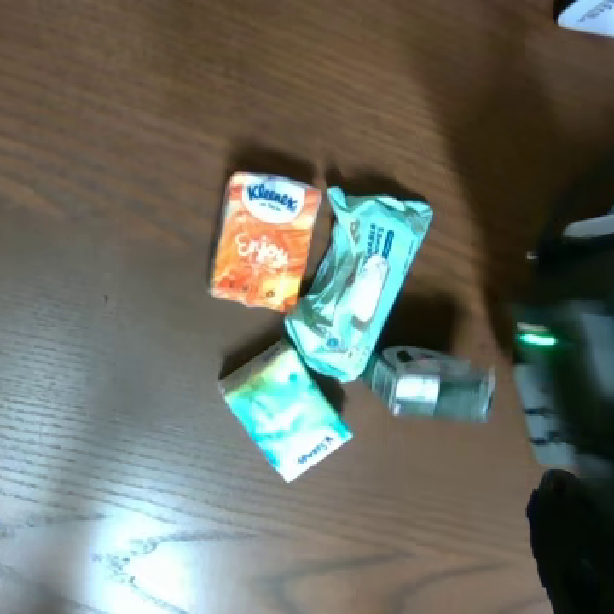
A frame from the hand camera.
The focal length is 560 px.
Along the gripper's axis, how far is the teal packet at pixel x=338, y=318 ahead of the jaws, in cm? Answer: 22.2cm
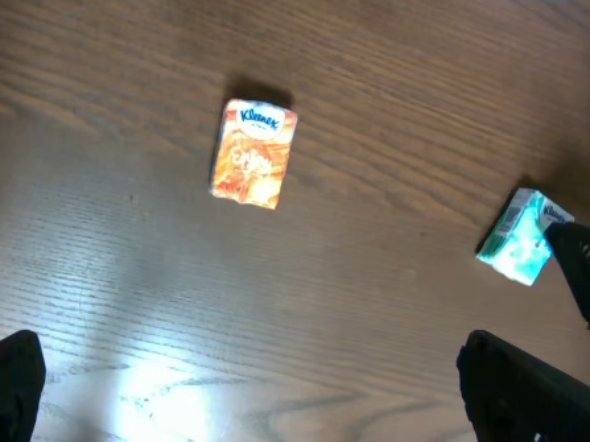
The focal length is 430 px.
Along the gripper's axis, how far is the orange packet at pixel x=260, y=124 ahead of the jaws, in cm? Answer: 23.4cm
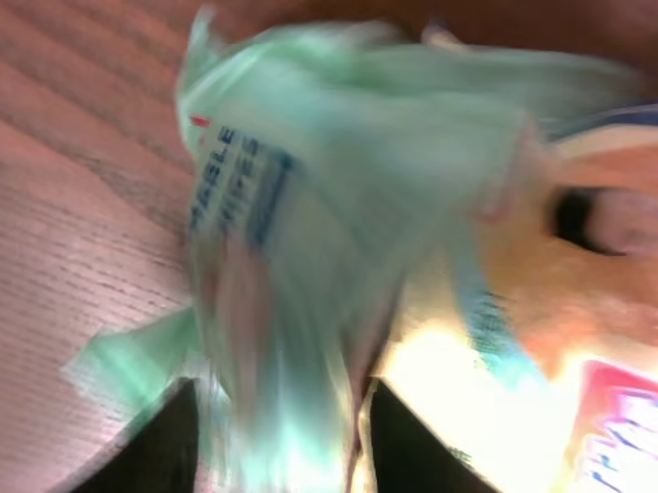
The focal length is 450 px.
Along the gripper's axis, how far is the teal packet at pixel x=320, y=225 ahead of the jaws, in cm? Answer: 2.3cm
